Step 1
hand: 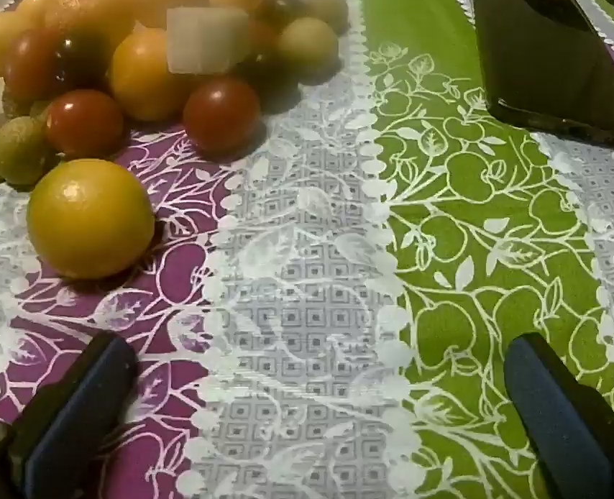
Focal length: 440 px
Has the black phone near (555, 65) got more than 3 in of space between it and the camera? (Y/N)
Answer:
Y
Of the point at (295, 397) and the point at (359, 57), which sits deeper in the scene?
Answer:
the point at (359, 57)
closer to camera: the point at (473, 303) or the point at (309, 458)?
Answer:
the point at (309, 458)
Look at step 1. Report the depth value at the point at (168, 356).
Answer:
4.0 in
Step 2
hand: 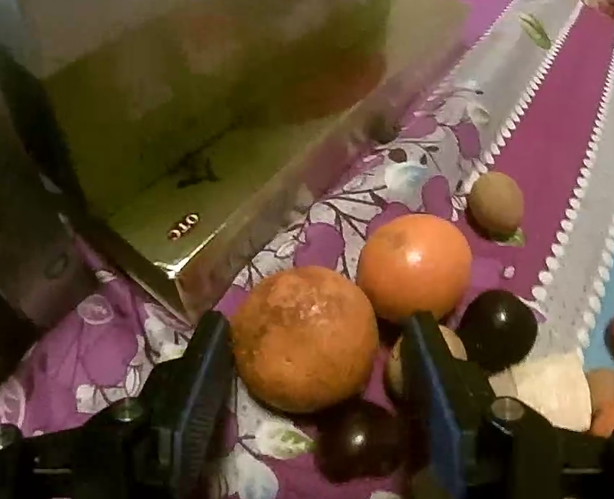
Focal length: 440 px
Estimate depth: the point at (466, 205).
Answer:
6.8 in
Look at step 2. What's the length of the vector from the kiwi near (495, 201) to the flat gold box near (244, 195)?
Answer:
3.7 in
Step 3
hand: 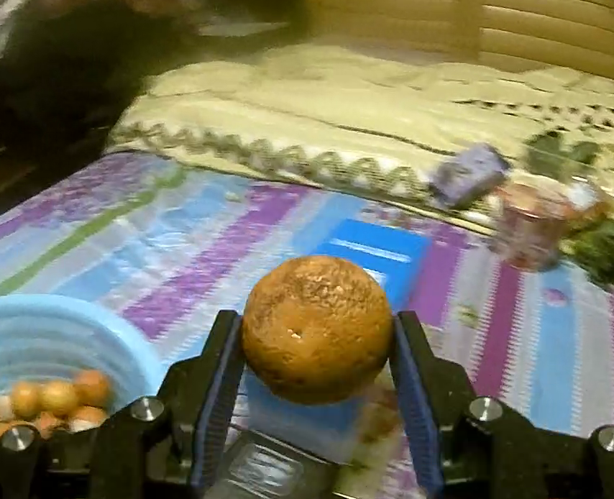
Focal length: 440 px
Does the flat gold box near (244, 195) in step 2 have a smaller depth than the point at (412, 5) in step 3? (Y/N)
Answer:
Y
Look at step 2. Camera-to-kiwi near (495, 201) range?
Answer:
6.2 in
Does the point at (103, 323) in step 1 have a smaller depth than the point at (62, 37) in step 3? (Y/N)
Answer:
Y
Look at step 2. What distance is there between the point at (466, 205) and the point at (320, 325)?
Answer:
3.8 in
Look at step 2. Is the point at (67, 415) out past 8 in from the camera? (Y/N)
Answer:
N
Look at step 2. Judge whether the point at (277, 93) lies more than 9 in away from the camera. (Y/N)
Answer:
N
